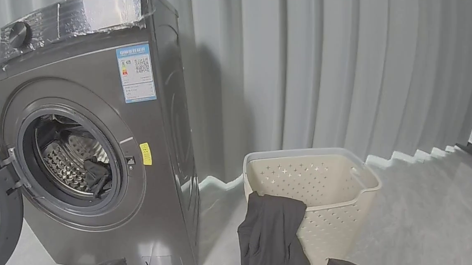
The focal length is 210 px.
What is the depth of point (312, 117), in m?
1.04
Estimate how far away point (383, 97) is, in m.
1.03
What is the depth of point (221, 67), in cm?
88.6
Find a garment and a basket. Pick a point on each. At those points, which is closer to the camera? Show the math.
Garment: at (272, 238), depth ≈ 50.2 cm
Basket: at (341, 195), depth ≈ 72.9 cm
Comparison: 50.2 < 72.9
Answer: garment
